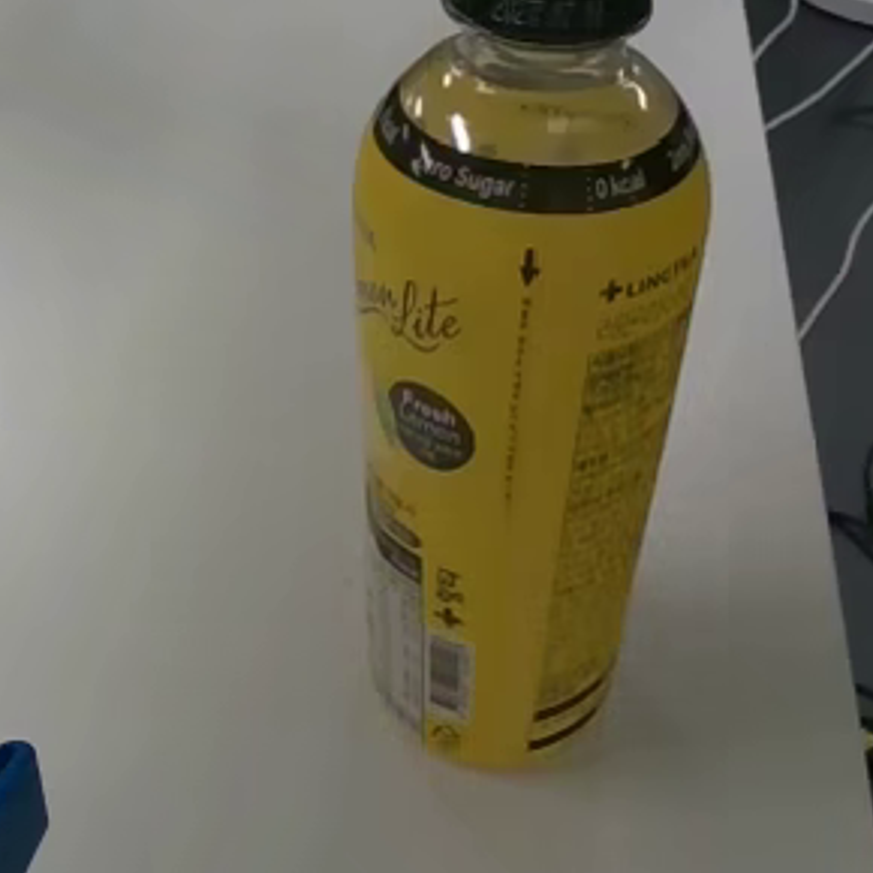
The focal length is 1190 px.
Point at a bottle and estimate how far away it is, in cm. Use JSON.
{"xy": [519, 374], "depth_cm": 19.7}
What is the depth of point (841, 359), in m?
1.54
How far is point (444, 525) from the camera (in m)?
0.23
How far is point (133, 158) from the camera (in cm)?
48.1
